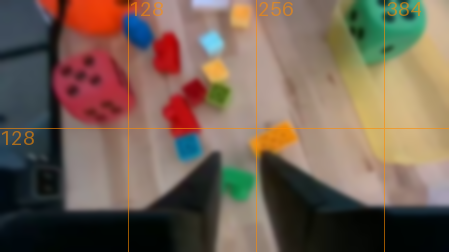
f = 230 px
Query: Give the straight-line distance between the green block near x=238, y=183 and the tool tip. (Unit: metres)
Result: About 0.200 metres straight-line.
